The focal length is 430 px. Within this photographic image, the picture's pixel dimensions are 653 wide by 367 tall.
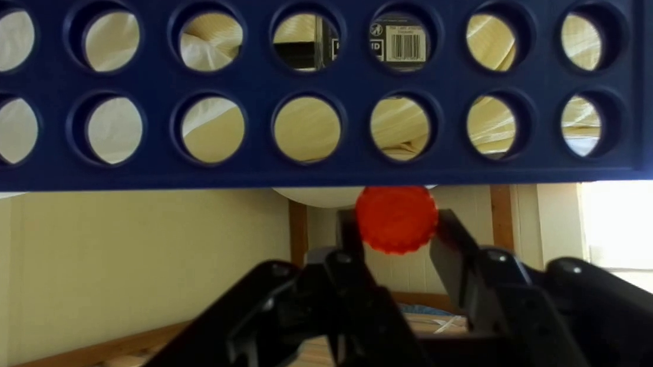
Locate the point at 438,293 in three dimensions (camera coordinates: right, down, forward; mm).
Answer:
(459, 452, 1789)

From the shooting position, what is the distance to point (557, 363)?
0.254 ft

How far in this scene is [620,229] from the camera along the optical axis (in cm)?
147.1

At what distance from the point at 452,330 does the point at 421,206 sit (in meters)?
1.48

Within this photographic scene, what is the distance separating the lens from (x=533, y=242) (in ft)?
5.39

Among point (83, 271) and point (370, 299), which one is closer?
point (370, 299)

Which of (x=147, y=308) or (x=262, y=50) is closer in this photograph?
(x=262, y=50)

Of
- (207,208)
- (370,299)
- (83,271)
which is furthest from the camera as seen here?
(207,208)

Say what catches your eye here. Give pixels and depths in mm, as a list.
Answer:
- orange-red chip (397, 219): 161 mm
- blue gameboard (355, 82): 166 mm

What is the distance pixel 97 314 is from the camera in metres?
1.37

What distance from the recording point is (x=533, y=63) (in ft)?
0.55

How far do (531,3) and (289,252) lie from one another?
2.11 metres

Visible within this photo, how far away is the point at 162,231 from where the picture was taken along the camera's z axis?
161.0cm

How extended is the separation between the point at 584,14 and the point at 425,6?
0.214 feet

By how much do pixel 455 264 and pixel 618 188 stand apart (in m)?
1.61

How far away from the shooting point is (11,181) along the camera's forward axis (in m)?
0.16

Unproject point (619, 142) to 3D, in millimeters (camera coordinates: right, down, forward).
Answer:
(113, -16, 169)

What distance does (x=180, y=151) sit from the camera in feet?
0.54
